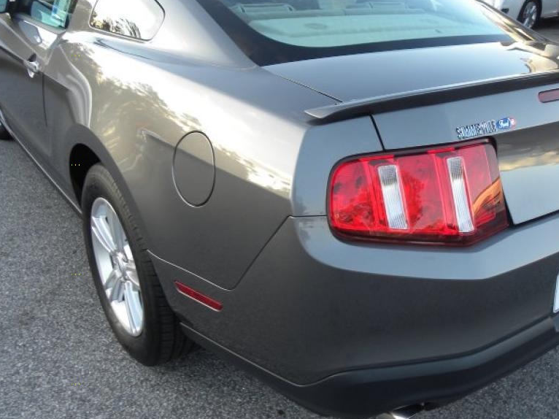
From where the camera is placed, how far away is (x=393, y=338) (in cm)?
155

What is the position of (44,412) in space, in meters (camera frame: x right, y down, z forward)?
(-0.83, 0.71, 2.20)

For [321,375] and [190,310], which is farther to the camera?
[190,310]

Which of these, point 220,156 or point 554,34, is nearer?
point 220,156

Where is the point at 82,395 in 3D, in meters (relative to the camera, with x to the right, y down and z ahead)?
(-0.72, 0.68, 2.28)

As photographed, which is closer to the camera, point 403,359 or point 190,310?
point 403,359

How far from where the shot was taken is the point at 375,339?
155 centimetres

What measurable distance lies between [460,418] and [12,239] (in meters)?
2.56

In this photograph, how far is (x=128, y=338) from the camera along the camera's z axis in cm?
239

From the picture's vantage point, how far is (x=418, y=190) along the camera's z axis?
1.51m

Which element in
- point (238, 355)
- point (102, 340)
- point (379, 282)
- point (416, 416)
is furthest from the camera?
point (102, 340)

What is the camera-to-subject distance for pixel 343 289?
4.89 feet

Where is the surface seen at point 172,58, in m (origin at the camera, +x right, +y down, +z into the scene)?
(-0.37, -0.52, 2.08)

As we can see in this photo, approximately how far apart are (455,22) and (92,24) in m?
1.54

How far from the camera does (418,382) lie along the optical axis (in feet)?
5.19

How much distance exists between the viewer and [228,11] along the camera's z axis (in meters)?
2.13

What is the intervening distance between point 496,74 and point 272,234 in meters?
0.88

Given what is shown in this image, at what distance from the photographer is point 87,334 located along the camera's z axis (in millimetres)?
2637

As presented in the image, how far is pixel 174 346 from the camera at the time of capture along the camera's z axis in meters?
2.23

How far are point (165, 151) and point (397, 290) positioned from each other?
0.84 m

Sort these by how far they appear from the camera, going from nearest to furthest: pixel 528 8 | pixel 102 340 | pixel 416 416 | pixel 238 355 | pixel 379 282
pixel 379 282 < pixel 238 355 < pixel 416 416 < pixel 102 340 < pixel 528 8

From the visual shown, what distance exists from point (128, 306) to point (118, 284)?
0.39 feet

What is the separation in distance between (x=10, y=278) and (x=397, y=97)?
7.60 ft
